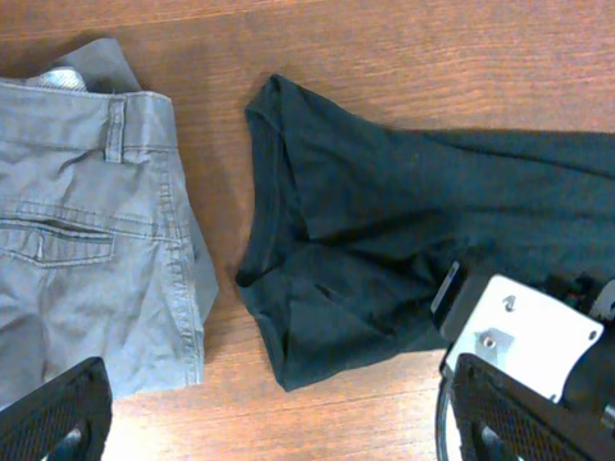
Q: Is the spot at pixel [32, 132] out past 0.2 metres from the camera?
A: Yes.
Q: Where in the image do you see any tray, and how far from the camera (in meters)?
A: I can't spot any tray.
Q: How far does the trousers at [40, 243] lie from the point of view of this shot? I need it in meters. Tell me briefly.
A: Looking through the camera, the trousers at [40, 243] is about 0.288 metres away.
